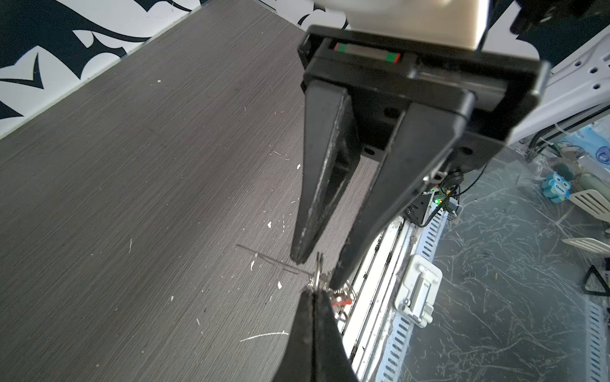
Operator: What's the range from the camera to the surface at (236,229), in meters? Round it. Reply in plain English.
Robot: The distance from the camera to the surface at (236,229) is 0.41m.
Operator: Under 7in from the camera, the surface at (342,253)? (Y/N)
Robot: Y
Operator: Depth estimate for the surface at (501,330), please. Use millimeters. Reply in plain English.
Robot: The distance between the lens and the surface at (501,330) is 408mm.
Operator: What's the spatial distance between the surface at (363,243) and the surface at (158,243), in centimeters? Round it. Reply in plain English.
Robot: The surface at (363,243) and the surface at (158,243) sit about 43cm from each other.
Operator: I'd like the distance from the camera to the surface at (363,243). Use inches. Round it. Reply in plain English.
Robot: The surface at (363,243) has a depth from the camera of 4in.
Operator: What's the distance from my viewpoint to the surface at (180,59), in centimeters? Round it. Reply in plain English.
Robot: The surface at (180,59) is at a depth of 55cm.
